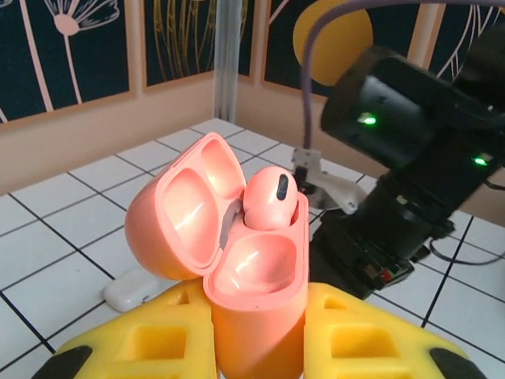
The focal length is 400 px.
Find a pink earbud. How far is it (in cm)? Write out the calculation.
Position in the image: (269, 201)
Endpoints: (243, 198), (296, 198)
Apparent size = 296 - 243 = 53 px
Physical size ≈ 1.5 cm
Depth = focal length × physical size / apparent size = 400 × 1.5 / 53 = 11.3 cm
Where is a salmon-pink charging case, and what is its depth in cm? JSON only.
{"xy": [185, 214], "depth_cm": 8.9}
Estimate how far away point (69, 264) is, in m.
0.498
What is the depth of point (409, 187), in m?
0.289
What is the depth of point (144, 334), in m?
0.070
